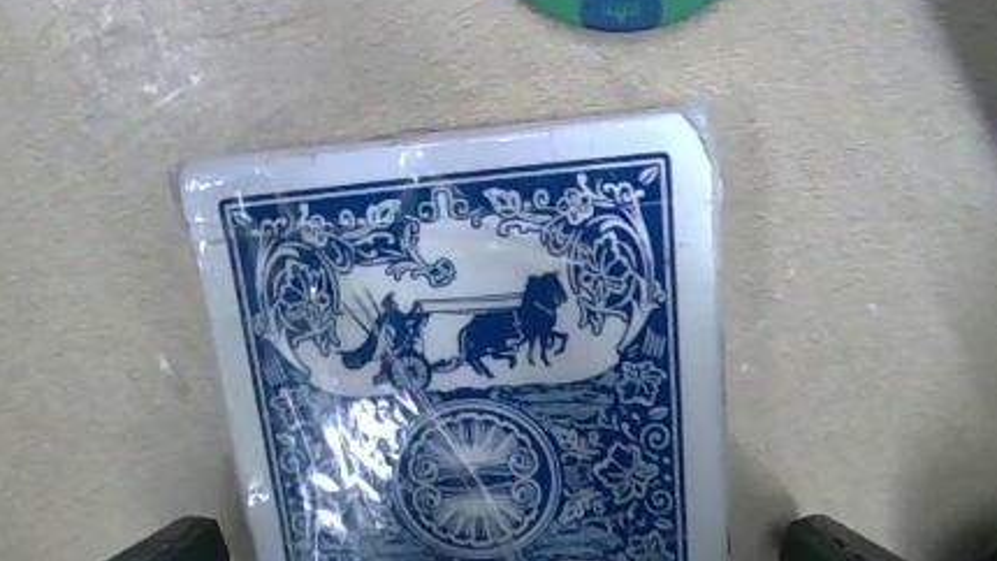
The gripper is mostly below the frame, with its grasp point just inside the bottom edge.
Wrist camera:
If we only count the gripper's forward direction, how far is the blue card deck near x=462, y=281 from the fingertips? 11 millimeters
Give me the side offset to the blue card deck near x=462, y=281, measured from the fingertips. 5 millimeters left
